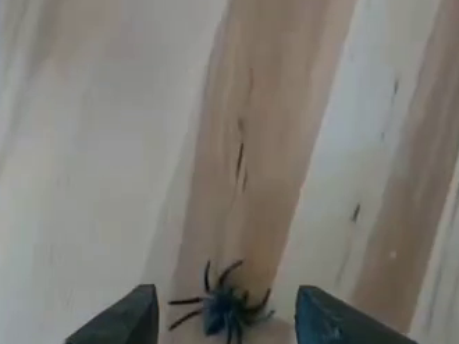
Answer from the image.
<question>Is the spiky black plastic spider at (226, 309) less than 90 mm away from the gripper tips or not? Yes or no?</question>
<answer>Yes.</answer>
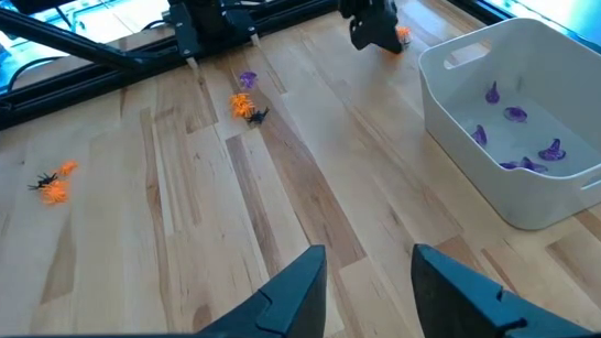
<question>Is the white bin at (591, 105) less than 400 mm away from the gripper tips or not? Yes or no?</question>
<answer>Yes.</answer>
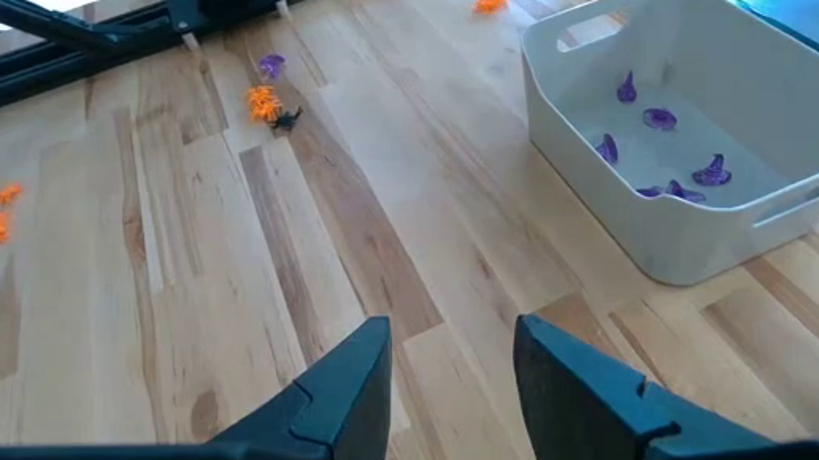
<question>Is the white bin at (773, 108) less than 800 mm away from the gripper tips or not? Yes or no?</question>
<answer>Yes.</answer>
